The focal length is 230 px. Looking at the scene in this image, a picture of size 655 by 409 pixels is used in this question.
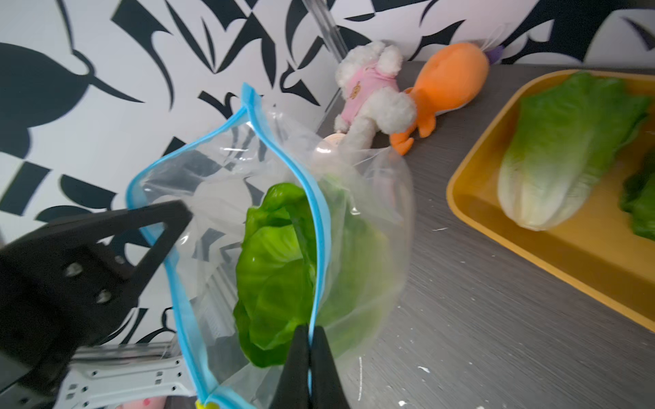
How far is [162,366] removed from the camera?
386mm

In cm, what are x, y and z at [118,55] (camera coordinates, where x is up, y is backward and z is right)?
(25.7, -41.7, -35.8)

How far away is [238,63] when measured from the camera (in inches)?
21.76

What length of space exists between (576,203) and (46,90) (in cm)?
78.2

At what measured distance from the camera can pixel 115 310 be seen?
5.43 inches

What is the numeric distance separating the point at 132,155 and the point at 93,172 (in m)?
0.071

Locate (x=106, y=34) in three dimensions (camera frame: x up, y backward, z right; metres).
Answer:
(0.280, -0.398, -0.362)

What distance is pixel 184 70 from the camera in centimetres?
49.1

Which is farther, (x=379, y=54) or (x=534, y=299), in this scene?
(x=379, y=54)

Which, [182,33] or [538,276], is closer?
[538,276]

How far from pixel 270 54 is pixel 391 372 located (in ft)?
2.298

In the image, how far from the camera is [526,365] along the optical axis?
0.298 m

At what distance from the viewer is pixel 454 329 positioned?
35.2 centimetres

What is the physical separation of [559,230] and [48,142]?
822 mm

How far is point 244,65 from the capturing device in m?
0.564

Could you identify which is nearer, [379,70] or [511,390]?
[511,390]

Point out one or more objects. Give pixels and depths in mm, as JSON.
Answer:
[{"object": "yellow tray", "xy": [585, 255], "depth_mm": 298}]

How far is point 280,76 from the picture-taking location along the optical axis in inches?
24.78
